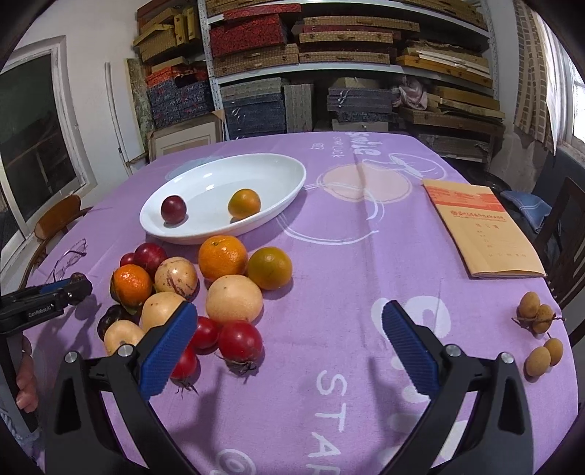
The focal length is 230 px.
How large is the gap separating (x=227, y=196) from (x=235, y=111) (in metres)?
1.230

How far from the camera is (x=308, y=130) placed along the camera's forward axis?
130.6 centimetres

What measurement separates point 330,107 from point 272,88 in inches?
14.95

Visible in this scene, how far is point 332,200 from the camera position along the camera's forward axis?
310 mm

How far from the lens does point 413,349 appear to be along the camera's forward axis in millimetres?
73

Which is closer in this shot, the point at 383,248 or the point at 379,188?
the point at 383,248

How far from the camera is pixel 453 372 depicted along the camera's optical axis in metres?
0.049

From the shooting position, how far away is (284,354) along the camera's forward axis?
5.93 inches

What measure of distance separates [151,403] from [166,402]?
0.049 ft

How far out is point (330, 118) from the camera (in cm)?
126.6

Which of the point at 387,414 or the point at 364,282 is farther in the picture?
the point at 364,282

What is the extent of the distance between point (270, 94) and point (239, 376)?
144.4 cm

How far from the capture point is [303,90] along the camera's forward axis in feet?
3.751

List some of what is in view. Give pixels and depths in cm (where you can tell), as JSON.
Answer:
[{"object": "dish", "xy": [293, 183]}, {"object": "tan booklet", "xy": [483, 230]}, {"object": "tomatoes", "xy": [240, 342], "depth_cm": 13.4}]

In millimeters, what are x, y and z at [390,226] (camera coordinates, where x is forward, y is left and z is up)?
(251, -122, 17)

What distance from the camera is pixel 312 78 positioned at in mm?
1171

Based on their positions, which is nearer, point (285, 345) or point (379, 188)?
point (285, 345)

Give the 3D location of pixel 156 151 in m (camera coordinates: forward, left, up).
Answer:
(1.349, 0.979, 0.664)
